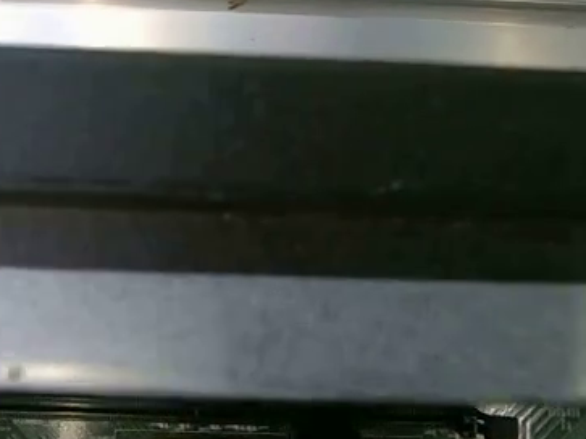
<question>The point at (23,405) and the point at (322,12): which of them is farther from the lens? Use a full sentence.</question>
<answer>Between the point at (322,12) and the point at (23,405), the one that lies farther from the camera is the point at (322,12).</answer>
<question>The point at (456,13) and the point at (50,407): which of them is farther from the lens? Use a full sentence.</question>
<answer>Between the point at (50,407) and the point at (456,13), the one that lies farther from the camera is the point at (456,13).</answer>
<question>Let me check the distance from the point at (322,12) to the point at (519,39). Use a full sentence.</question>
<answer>The 3D distance between the point at (322,12) and the point at (519,39) comes to 7.0 centimetres.</answer>
